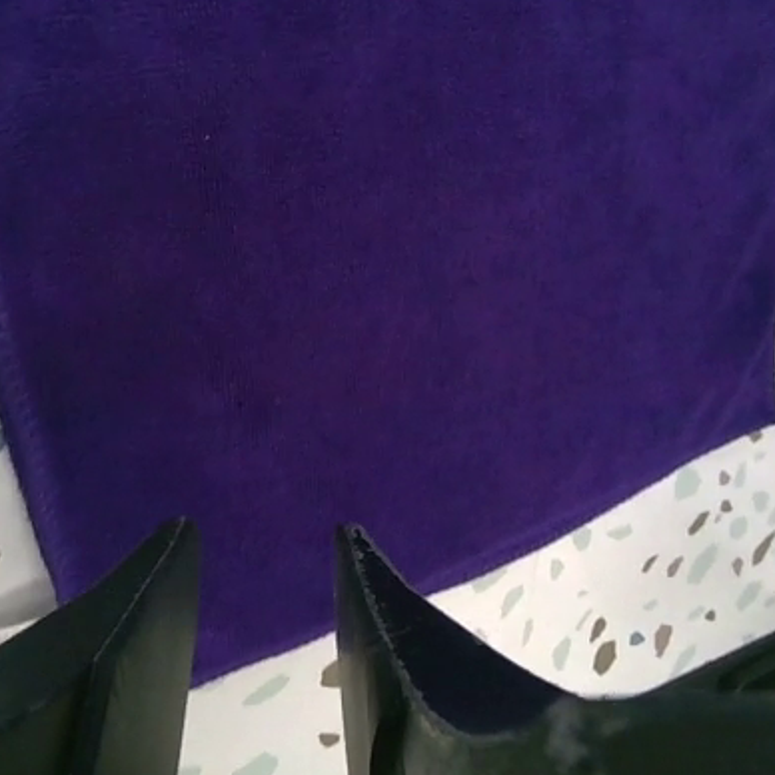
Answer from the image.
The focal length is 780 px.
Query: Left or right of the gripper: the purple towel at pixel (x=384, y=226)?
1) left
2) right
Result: 2)
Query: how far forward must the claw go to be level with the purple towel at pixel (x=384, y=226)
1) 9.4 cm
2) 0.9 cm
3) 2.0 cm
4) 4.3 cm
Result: 1)
